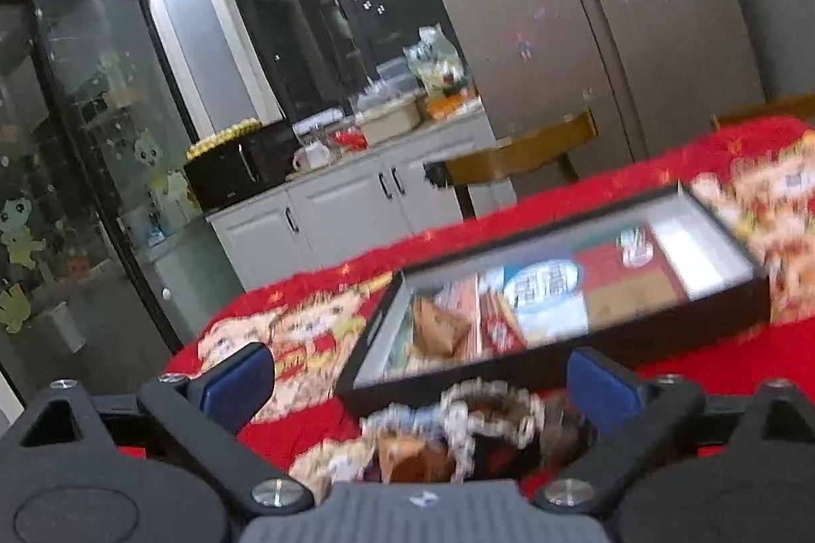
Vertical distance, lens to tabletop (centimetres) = 22.4
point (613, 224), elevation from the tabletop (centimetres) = 1.6
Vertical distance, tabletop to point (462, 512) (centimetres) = 17.8
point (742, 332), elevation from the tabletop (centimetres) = 0.0
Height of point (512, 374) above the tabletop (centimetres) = 2.4
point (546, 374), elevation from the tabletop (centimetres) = 1.7
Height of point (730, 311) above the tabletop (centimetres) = 2.3
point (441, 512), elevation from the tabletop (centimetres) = 17.8
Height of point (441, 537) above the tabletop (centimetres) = 17.9
